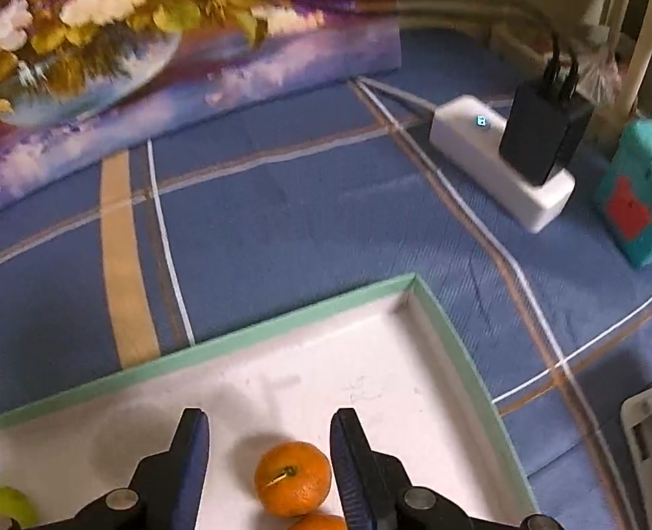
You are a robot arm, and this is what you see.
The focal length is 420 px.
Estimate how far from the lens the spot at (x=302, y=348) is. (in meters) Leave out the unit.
0.227

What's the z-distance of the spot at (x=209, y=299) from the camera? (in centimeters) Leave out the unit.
24.1

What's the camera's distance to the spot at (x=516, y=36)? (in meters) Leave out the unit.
0.436

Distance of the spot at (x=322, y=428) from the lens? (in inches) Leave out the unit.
8.0

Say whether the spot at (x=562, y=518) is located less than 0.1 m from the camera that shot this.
No.

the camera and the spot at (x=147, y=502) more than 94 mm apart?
No.

